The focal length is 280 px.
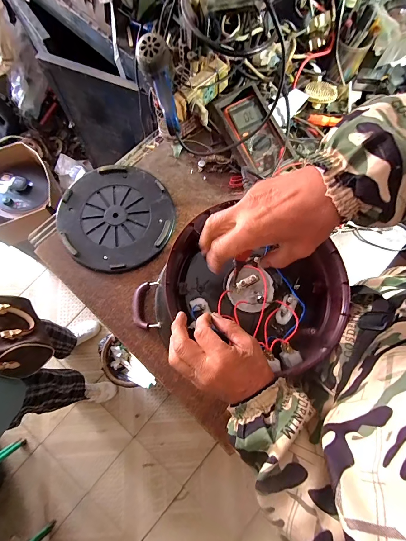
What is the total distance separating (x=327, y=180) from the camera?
23.9 centimetres

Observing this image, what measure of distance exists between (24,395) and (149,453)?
2.285ft

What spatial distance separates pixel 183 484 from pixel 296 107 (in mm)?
1372

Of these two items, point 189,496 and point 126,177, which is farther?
point 189,496

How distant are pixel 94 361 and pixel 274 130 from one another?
115.8cm

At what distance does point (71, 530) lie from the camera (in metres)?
0.995

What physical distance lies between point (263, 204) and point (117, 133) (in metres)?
0.964

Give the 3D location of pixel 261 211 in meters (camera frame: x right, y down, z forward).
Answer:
(0.053, -0.053, 0.256)

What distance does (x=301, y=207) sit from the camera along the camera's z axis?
0.246m

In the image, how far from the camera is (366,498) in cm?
19.9

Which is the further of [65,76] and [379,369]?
[65,76]

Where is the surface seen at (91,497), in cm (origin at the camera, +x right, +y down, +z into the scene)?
(-44.6, 90.6, 105.1)

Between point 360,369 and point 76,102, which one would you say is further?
point 76,102

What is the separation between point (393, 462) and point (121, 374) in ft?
3.340

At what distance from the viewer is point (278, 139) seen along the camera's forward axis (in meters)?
0.622

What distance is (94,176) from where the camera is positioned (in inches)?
25.46

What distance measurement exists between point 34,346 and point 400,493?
0.615m

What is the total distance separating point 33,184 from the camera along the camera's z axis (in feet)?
4.048

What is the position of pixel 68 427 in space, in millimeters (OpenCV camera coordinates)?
(-576, 670, 1132)

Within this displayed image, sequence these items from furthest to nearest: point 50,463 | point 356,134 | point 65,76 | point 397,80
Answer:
point 50,463 > point 65,76 > point 397,80 > point 356,134

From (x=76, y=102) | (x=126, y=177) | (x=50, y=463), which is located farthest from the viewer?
(x=50, y=463)

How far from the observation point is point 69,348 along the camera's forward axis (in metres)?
1.114

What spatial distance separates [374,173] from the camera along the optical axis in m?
0.219
